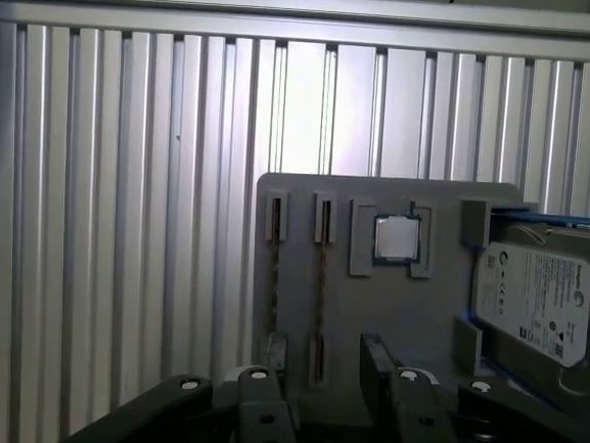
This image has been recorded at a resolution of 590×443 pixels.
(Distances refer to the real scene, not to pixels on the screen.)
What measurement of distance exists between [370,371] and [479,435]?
0.115 ft

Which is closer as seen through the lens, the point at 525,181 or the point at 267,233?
the point at 267,233

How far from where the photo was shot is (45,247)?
0.316m

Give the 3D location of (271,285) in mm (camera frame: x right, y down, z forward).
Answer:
(-18, 50, 313)

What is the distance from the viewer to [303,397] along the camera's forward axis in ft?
1.041

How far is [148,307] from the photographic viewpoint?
1.051 ft

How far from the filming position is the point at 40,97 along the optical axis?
308 millimetres

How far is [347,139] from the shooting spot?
31.6 centimetres

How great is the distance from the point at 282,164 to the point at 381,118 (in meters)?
0.086

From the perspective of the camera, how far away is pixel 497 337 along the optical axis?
0.276m

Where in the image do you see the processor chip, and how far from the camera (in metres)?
[395, 237], 0.302 metres

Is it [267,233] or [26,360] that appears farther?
[26,360]

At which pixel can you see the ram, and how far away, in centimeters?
(321, 288), 31.0 centimeters

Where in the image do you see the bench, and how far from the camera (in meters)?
(123,226), 0.316 meters

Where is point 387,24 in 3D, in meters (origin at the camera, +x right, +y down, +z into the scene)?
(0.072, -0.154, 0.312)

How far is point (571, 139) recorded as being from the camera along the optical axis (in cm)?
32.1

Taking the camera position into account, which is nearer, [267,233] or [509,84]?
[267,233]

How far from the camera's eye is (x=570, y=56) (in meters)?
0.316

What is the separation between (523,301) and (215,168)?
0.765 feet

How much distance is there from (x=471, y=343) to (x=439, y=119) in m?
0.171
